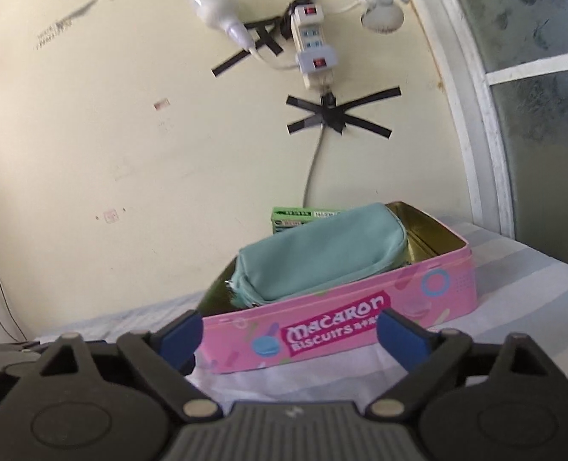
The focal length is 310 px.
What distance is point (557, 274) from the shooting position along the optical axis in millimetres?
256

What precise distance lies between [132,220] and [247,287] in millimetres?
389

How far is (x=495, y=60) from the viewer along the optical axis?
41.9 cm

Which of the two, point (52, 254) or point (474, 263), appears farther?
point (52, 254)

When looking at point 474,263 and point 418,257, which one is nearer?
point 474,263

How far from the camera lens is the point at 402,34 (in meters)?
0.53

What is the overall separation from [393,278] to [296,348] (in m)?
0.12

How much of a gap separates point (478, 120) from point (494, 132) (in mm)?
43

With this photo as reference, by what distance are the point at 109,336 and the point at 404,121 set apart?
0.73m

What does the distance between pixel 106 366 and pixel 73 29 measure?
0.82 m

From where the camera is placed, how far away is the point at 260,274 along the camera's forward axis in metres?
0.39

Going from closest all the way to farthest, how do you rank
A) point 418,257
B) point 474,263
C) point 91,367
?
point 91,367 < point 474,263 < point 418,257

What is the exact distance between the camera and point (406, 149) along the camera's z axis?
0.59 metres

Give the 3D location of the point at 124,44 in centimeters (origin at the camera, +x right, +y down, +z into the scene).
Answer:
(-34.8, -40.5, 53.3)

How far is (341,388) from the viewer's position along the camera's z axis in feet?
0.82

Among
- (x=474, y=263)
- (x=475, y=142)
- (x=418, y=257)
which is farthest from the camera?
(x=475, y=142)

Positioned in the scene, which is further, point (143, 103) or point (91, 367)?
point (143, 103)

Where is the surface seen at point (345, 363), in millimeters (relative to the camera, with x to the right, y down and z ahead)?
(58, 128, 282)

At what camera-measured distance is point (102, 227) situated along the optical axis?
63.0 cm

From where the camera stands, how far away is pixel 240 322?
0.30 metres

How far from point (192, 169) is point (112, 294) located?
365 millimetres

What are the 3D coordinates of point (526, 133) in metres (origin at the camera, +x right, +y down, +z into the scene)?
(0.425, -0.177, 0.415)

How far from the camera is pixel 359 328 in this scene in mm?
290
